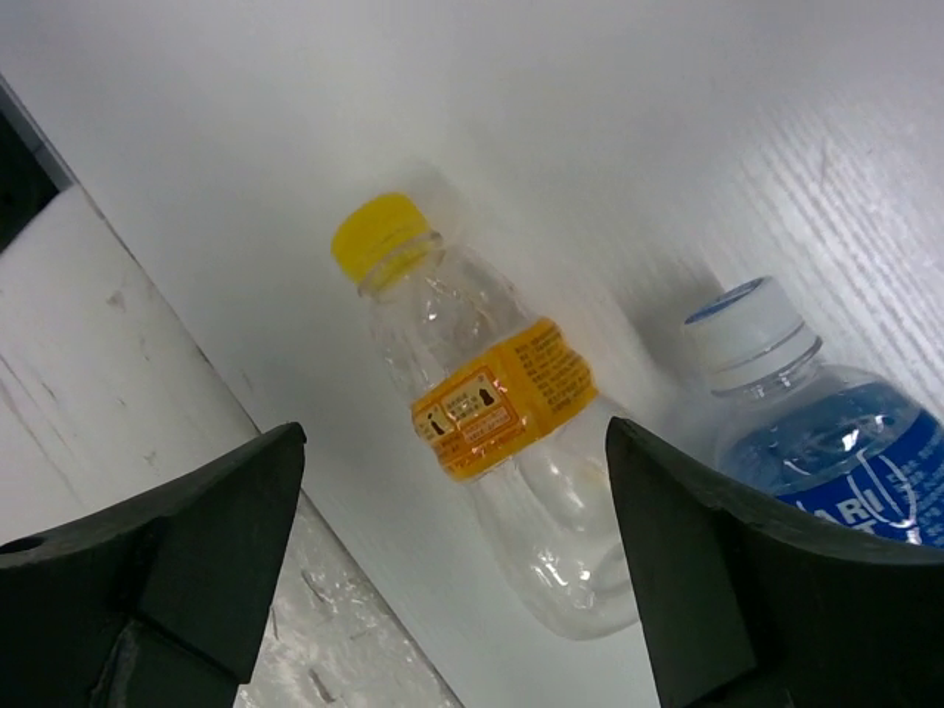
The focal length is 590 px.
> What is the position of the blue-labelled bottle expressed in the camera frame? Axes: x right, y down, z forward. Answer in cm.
(8.8, 2.0, 14.7)
